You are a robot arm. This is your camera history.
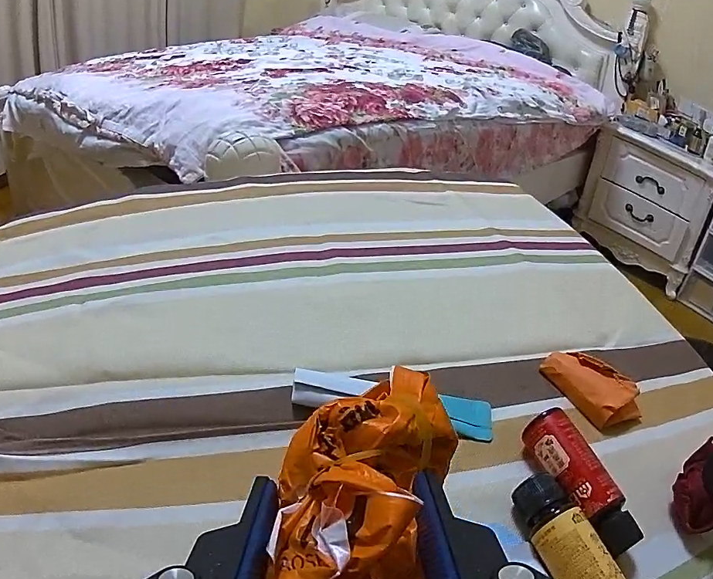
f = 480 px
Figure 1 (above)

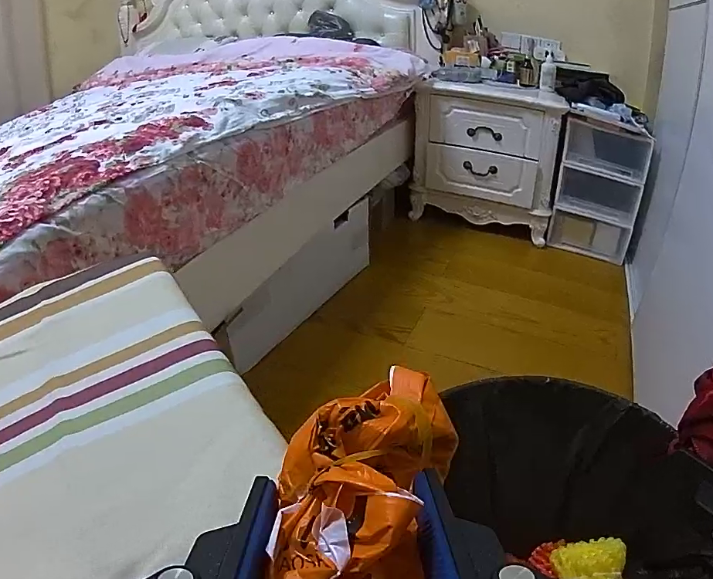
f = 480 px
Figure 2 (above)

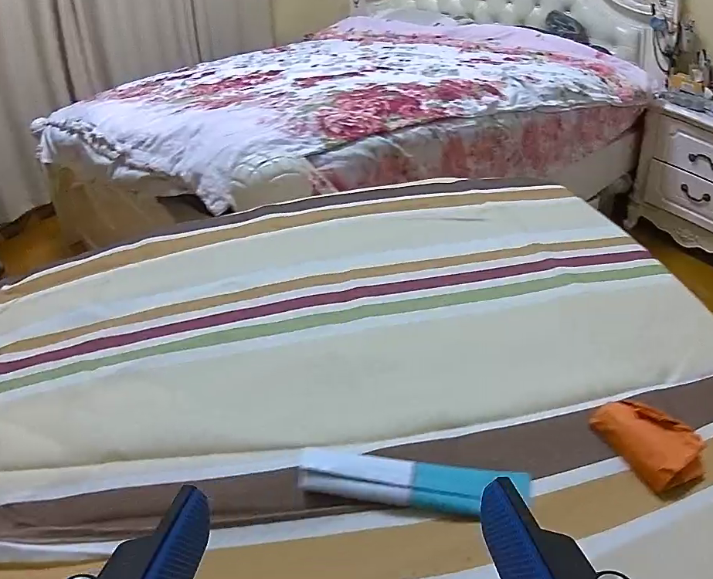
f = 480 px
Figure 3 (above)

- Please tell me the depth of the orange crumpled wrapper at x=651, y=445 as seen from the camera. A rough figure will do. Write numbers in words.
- One hundred seventy millimetres
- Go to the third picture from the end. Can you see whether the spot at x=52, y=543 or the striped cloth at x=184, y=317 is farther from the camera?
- The striped cloth at x=184, y=317
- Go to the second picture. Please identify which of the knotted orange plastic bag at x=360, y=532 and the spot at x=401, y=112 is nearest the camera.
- The knotted orange plastic bag at x=360, y=532
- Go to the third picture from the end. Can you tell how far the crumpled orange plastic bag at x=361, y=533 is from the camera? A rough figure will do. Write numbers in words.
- Eighty-six millimetres
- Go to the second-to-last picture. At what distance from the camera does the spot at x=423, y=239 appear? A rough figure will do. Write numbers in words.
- One thousand seven hundred sixteen millimetres
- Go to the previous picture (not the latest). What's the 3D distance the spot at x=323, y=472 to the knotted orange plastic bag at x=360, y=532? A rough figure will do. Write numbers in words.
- Eighteen millimetres
